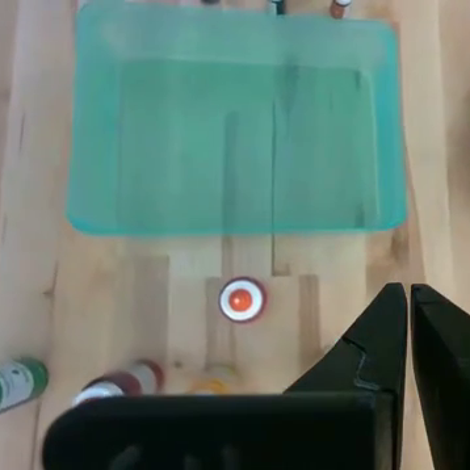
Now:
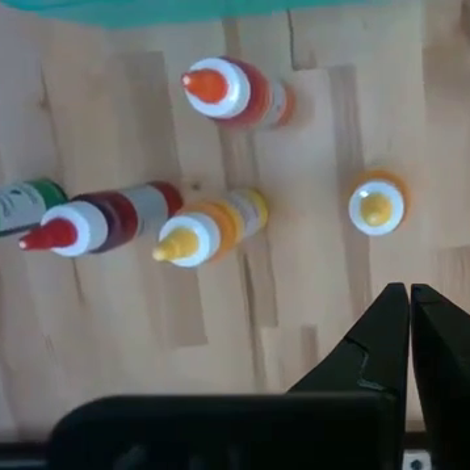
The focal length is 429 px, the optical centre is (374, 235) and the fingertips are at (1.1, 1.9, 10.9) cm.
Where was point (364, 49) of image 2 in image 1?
[325, 264]
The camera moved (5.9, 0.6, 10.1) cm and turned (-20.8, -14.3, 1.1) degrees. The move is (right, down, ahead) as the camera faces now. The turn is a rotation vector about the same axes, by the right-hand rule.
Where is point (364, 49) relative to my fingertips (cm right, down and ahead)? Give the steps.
Same point in image 1: (325, 264)
Lens distortion: small
Corrected for the turn = (325, 264) rotated by (20.8, 14.3, -1.1) degrees = (433, 103)
Parallax in x = 433 − 364 = 69 px
Pixels from centre = 433 − 374 = 59 px
Depth = (focal length × move right − pixels from centre × move ahead) ÷ parallax = (429 × 5.9 − 59 × 10.1) ÷ 69 = (2531.1 − 595.9) ÷ 69 = 1935.2 ÷ 69 = 28.0 cm
Right of the camera = (x − centre x) × depth ÷ focal length = (364 − 374) × 28.0 ÷ 429 = -0.7 cm
Down from the camera = (y − centre y) × depth ÷ focal length = (49 − 235) × 28.0 ÷ 429 = -12.1 cm
From the fingertips = (right, down, depth) − fingertips = (-0.7, -12.1, 28.0) − (1.1, 1.9, 10.9) = (-1.8, -14.0, 17.1) cm
If I closed now, would that point be between the fingertips? no
